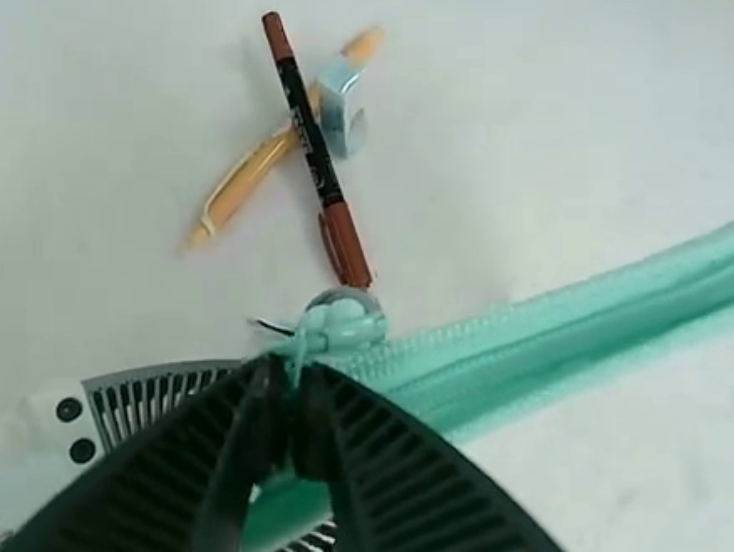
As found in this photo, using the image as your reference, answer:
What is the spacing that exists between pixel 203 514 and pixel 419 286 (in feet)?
0.817

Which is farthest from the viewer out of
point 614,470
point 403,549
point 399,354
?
point 614,470

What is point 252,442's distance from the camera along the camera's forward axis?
120mm

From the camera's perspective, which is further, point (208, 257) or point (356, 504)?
point (208, 257)

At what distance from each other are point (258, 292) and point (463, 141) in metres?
0.119

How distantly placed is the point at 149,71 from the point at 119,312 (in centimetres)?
11.9

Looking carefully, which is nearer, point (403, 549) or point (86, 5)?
point (403, 549)

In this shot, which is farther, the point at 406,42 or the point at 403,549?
the point at 406,42

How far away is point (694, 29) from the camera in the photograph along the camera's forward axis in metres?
0.371

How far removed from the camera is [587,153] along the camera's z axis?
1.168ft

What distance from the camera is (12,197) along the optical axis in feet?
1.130

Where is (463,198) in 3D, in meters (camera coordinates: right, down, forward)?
(0.044, -0.036, 0.349)

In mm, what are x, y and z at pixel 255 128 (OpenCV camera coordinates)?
(-53, -70, 355)

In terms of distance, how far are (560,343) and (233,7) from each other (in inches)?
10.52

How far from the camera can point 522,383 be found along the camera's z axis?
0.171 m

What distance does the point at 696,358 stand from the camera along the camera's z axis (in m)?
0.335

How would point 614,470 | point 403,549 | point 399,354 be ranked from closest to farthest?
1. point 403,549
2. point 399,354
3. point 614,470

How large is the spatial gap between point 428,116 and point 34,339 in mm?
206

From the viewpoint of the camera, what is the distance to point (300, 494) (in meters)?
0.142

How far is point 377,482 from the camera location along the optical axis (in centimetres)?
10.3

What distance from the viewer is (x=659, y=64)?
367mm

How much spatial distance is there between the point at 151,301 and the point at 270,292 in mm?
53

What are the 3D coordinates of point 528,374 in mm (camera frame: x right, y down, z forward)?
(36, 22, 172)
